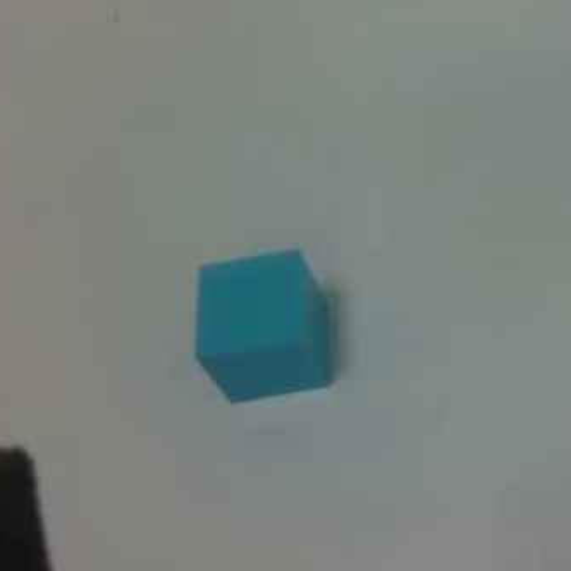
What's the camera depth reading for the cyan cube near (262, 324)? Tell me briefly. Maybe 390 mm.
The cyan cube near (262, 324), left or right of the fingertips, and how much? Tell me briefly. For the cyan cube near (262, 324): 53 mm to the left.
